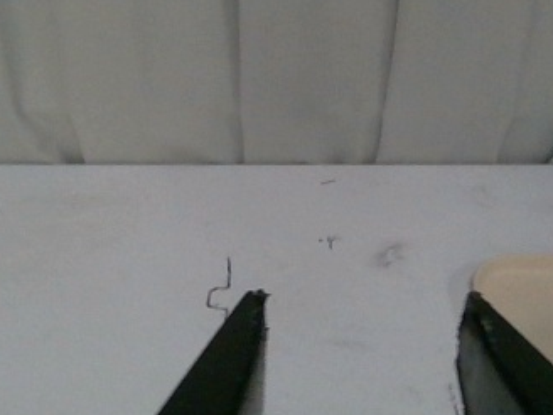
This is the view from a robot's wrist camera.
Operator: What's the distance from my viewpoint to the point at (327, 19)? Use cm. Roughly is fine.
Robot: It's roughly 50 cm from the lens.
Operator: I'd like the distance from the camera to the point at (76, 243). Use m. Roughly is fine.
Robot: Approximately 0.53 m.
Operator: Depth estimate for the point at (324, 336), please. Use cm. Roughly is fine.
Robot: 45 cm.
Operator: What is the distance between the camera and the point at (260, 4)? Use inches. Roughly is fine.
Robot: It's 19 in away.
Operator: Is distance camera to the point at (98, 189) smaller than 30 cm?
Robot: No.
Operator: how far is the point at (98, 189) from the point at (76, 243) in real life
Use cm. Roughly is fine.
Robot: Just about 7 cm.
